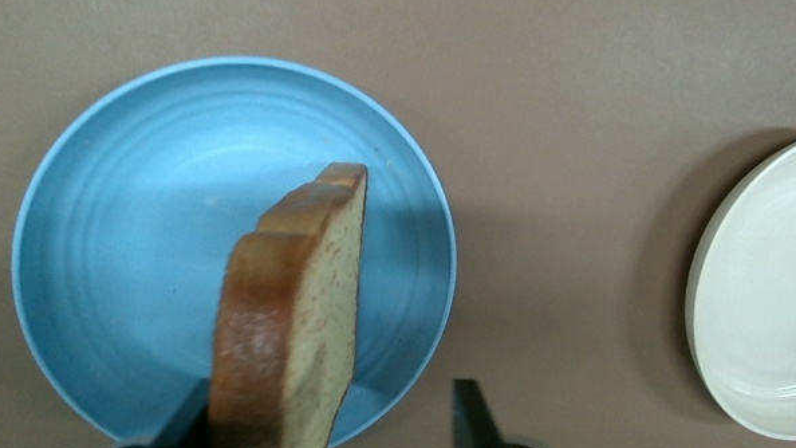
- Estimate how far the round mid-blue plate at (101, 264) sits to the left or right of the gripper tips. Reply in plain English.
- Should be 117 mm to the left.
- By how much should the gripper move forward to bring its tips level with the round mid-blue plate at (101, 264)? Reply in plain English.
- It's 82 mm.
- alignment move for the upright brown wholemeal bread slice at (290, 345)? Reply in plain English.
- 7 mm to the left and 36 mm up.
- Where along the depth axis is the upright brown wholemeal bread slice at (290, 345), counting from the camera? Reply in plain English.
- The depth is 112 mm.
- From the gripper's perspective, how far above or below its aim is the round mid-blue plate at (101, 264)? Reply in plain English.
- Just 26 mm up.
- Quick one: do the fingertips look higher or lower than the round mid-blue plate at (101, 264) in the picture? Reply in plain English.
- In the picture, the fingertips appear lower than the round mid-blue plate at (101, 264).
